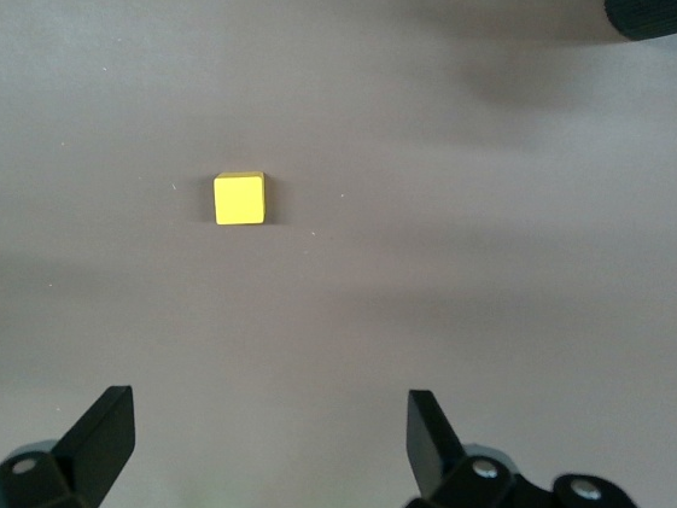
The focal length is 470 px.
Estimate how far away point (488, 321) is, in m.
0.581
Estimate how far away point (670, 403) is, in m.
0.615
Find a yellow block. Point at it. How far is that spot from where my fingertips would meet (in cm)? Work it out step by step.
Where the fingertips would meet: at (275, 401), depth ≈ 16.4 cm
Yellow block: at (239, 192), depth ≈ 48.6 cm
Ahead = object depth - fingertip depth = 48.6 - 16.4 = 32.2 cm
Right of the fingertips ≈ -5.8 cm
Down from the fingertips ≈ -10.0 cm
Total distance = √(ahead² + right² + down²) = √(32.2² + (-5.8)² + (-10.0)²) = 34.2 cm
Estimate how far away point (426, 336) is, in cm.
58.4
